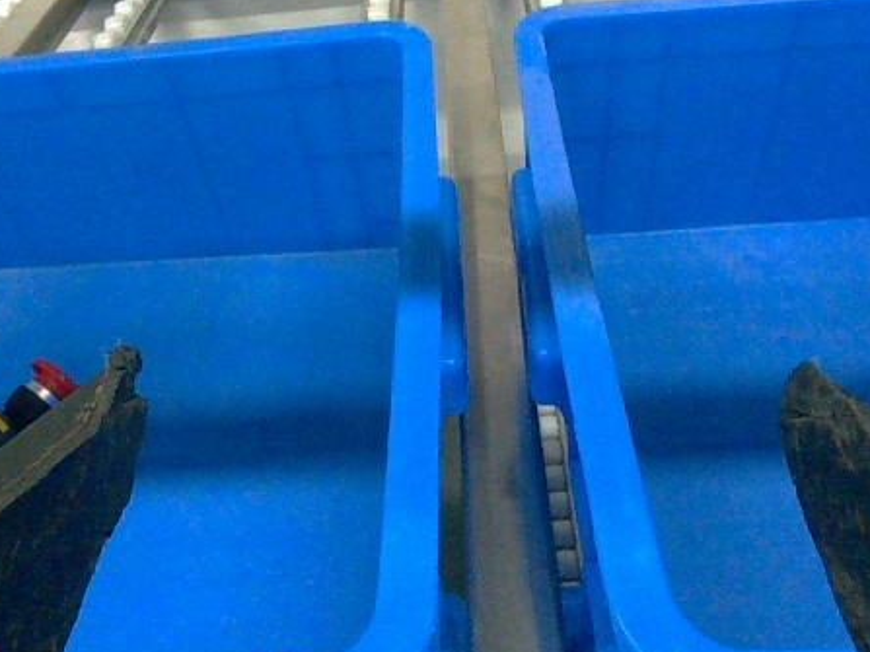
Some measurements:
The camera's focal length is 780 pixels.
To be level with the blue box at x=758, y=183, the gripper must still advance 13.6 inches.
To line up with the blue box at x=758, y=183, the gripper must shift right.
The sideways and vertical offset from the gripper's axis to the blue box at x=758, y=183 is 8.1 inches right and 5.7 inches down.
